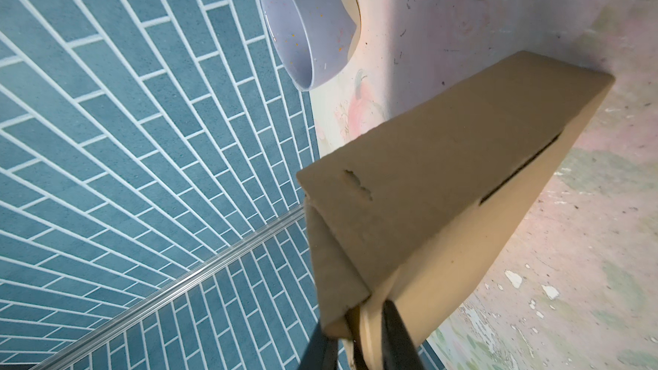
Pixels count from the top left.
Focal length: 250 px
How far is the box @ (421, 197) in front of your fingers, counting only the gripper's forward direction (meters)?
0.014 meters
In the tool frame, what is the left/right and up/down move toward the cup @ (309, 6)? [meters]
left: 0.043 meters and up: 0.108 meters
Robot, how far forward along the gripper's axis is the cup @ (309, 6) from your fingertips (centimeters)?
20.6 centimeters
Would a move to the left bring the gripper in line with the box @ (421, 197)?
no
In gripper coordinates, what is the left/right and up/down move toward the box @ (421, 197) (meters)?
right: 0.023 meters and up: 0.039 meters
